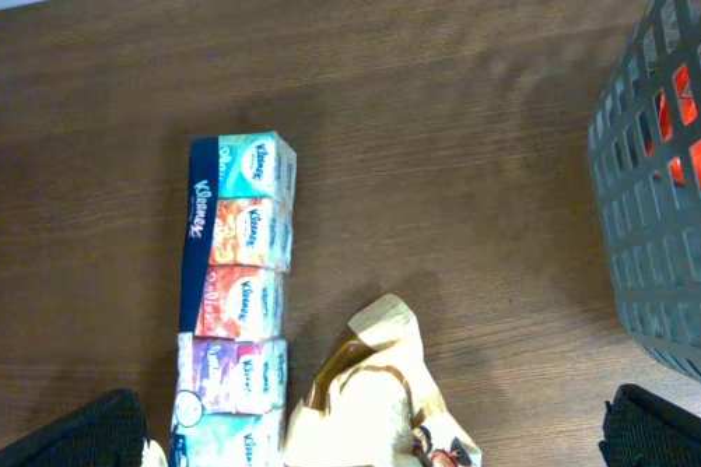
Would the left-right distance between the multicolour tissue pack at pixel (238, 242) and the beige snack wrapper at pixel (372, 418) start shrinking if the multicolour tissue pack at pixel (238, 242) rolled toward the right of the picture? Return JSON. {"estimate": "yes"}
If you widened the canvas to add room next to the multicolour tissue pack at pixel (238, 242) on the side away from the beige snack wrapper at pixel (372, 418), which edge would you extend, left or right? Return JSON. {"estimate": "left"}
